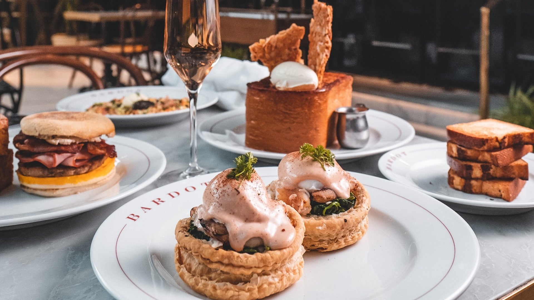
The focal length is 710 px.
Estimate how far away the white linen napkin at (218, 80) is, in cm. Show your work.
Edge pixels: (161, 80), (269, 72)
Physical size ~ 18.6 cm
Size in pixels = sqrt((269 - 161)**2 + (80 - 72)**2) = 108 px
Depth = focal length * physical size / size in pixels = 710 * 18.6 / 108 = 122.3 cm
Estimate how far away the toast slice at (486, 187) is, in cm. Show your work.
Edge pixels: (447, 179), (521, 190)
Physical size ~ 8.0 cm
Size in pixels = sqrt((521 - 447)**2 + (190 - 179)**2) = 75 px
Depth = focal length * physical size / size in pixels = 710 * 8.0 / 75 = 75.7 cm
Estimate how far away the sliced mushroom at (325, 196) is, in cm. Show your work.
Edge pixels: (313, 199), (335, 192)
Physical size ~ 2.2 cm
Size in pixels = sqrt((335 - 313)**2 + (199 - 192)**2) = 23 px
Depth = focal length * physical size / size in pixels = 710 * 2.2 / 23 = 67.9 cm
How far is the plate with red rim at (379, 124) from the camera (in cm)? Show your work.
Edge pixels: (198, 135), (413, 136)
Physical size ~ 29.7 cm
Size in pixels = sqrt((413 - 198)**2 + (136 - 135)**2) = 215 px
Depth = focal length * physical size / size in pixels = 710 * 29.7 / 215 = 98.1 cm
